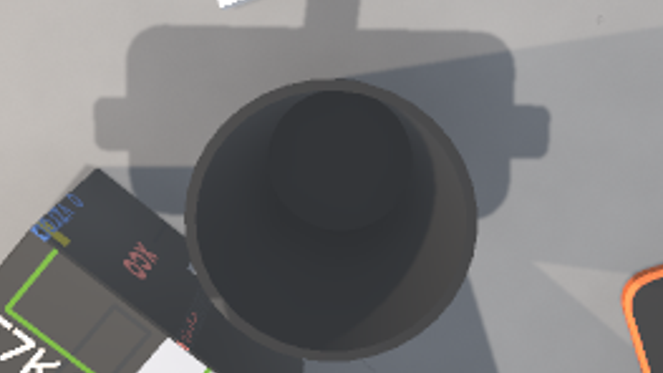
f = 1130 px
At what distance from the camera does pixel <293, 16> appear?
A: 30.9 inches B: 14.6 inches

B

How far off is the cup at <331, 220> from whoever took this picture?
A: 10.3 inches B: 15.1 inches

B

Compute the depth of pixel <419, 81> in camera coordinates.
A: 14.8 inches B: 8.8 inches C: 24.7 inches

A

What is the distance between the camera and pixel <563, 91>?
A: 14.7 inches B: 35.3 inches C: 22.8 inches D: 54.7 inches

A

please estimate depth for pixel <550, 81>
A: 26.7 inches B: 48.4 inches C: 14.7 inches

C

